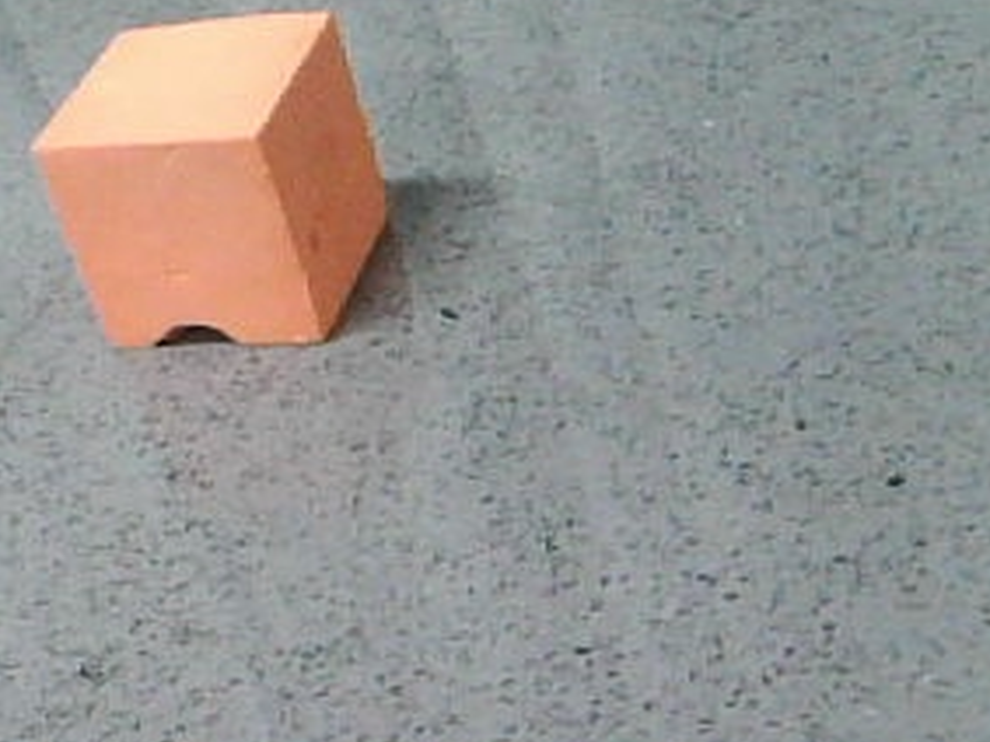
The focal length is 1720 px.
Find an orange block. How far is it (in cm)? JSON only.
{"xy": [208, 155], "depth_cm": 40.2}
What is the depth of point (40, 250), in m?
0.505
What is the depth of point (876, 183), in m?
0.425
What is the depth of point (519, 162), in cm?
47.4
